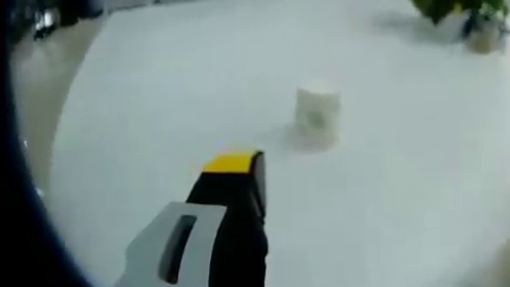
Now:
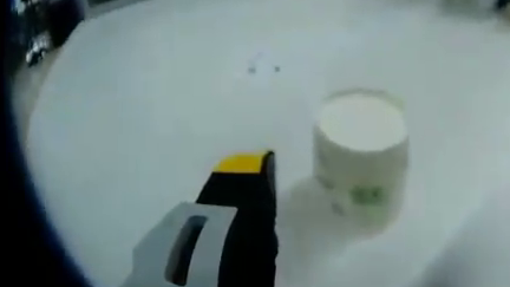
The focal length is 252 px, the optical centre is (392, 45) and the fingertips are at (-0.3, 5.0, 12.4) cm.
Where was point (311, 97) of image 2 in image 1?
[298, 107]
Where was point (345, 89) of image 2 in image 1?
[327, 101]
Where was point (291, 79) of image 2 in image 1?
[282, 90]
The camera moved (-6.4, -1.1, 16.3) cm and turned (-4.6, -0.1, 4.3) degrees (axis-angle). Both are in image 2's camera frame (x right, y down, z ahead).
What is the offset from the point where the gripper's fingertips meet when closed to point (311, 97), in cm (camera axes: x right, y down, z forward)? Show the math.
Match in image 1: (298, 107)
Lens distortion: small
With the camera's turn undone = (298, 107) rotated by (4.6, 0.1, -4.3) degrees = (304, 93)
Shift in x = 304 - 311 = -7 px, too small to triangulate
Depth ≈ 26.2 cm
Right of the camera ≈ -8.9 cm
Down from the camera ≈ 5.6 cm
From the fingertips = (right, down, depth) - fingertips = (-8.9, 5.6, 26.2) - (-0.3, 5.0, 12.4) = (-8.6, 0.6, 13.8) cm
If I closed now, would that point be between the fingertips? no
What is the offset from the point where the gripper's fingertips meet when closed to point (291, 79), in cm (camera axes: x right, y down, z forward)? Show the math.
Match in image 1: (282, 90)
Lens distortion: small
With the camera's turn undone = (282, 90) rotated by (4.6, 0.1, -4.3) degrees = (287, 77)
Shift in x = 287 - 291 = -4 px, too small to triangulate
Depth ≈ 28.5 cm
Right of the camera ≈ -12.2 cm
Down from the camera ≈ 4.1 cm
From the fingertips = (right, down, depth) - fingertips = (-12.2, 4.1, 28.5) - (-0.3, 5.0, 12.4) = (-11.9, -0.9, 16.1) cm
If I closed now, would that point be between the fingertips? no
